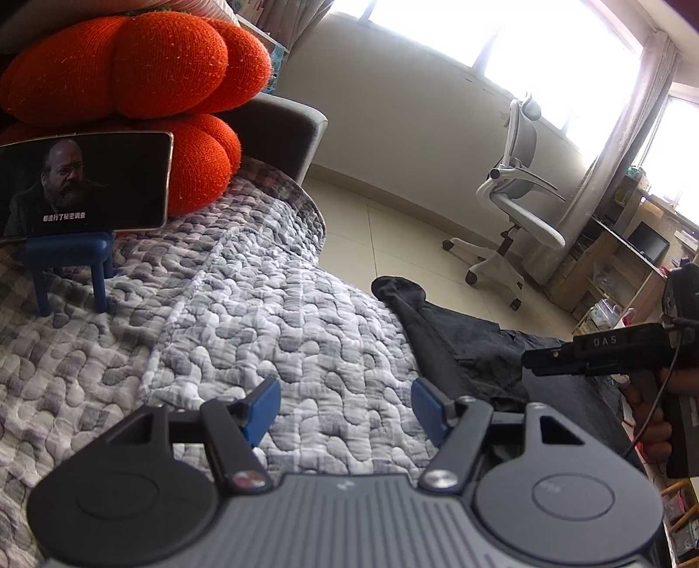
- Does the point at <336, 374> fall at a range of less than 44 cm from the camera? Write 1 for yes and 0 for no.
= 1
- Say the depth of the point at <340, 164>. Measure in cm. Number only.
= 191.8
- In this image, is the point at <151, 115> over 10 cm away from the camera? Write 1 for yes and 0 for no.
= 1
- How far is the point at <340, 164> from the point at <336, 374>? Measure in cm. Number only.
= 193.8
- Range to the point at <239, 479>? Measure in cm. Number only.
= 6.2
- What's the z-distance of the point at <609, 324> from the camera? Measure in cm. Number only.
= 147.8
